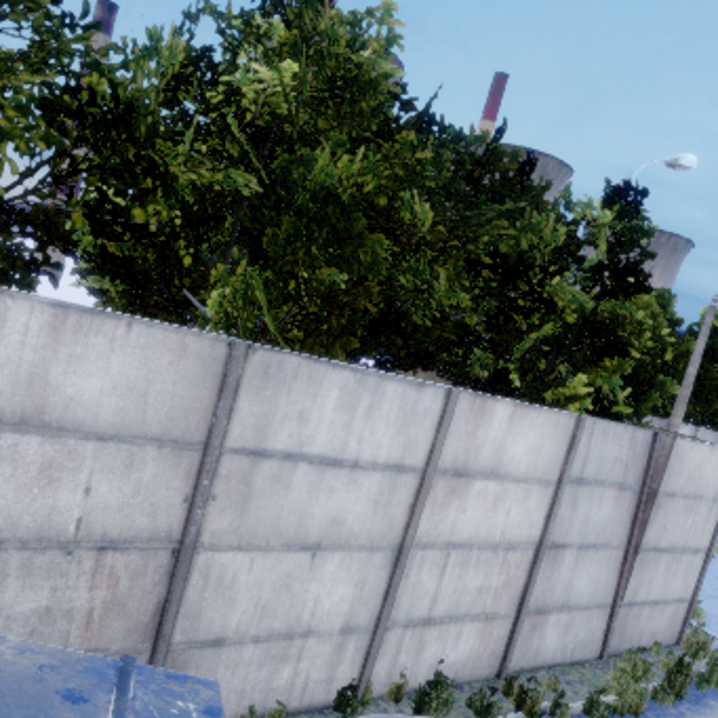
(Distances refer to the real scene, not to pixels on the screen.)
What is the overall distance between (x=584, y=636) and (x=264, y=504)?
713 cm

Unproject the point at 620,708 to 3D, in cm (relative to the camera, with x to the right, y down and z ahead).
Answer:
(340, 470, 966)

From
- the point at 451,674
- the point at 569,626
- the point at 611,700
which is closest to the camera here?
the point at 451,674

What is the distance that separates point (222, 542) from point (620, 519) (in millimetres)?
7442

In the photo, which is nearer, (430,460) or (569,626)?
(430,460)

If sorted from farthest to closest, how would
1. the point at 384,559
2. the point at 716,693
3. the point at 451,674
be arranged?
1. the point at 716,693
2. the point at 451,674
3. the point at 384,559

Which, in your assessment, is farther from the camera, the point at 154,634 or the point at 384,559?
the point at 384,559

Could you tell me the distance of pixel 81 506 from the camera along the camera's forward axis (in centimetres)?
493

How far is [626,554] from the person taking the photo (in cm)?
1144

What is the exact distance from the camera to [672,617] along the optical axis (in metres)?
13.0

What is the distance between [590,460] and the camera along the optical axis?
10294 mm

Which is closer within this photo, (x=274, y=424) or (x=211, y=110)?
(x=274, y=424)

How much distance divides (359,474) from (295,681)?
7.47ft

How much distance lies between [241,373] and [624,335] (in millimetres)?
9612

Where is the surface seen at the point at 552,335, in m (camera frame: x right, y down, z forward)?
(3.53, -0.43, 13.51)

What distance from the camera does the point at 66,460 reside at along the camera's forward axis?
188 inches

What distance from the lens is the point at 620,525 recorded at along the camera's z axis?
11196 millimetres

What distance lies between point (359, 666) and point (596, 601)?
5.07 m

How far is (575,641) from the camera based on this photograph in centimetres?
1084

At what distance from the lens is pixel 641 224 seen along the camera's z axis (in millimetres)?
13293

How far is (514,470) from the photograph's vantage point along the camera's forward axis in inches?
342

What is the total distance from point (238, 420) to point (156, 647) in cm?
211

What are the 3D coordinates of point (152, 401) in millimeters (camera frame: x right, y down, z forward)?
(-1658, 335, 5157)
